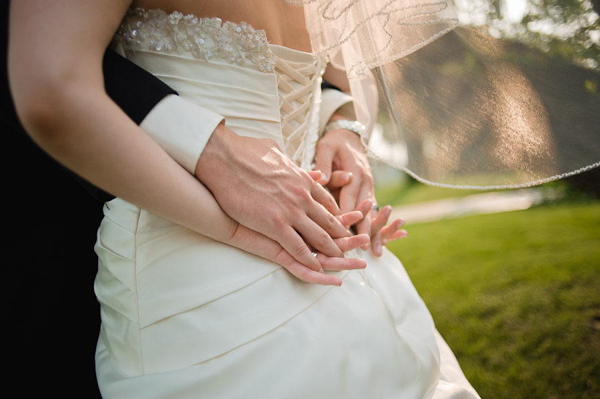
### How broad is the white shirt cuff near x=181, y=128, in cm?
6.4

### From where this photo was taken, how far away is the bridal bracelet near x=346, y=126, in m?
0.748

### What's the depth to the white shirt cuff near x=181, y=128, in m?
0.462

